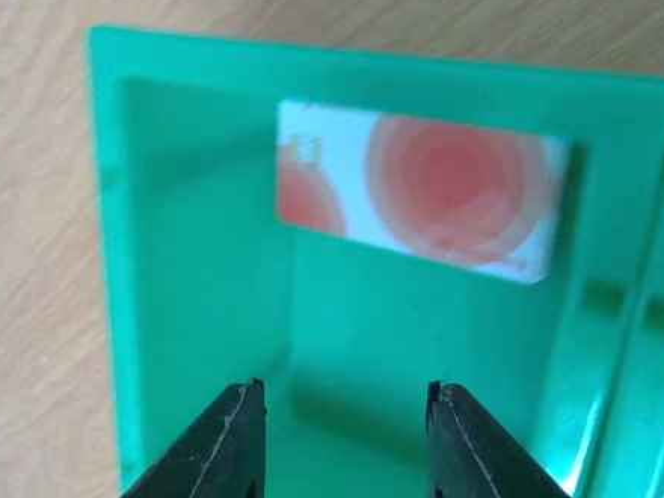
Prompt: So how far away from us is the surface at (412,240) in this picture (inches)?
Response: about 7.1 inches

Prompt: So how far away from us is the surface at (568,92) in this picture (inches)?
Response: about 3.4 inches

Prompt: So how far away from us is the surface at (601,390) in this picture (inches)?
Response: about 3.9 inches

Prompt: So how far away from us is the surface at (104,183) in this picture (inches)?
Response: about 5.7 inches

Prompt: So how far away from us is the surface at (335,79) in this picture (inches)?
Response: about 4.2 inches

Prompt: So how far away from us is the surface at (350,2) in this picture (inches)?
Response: about 7.1 inches

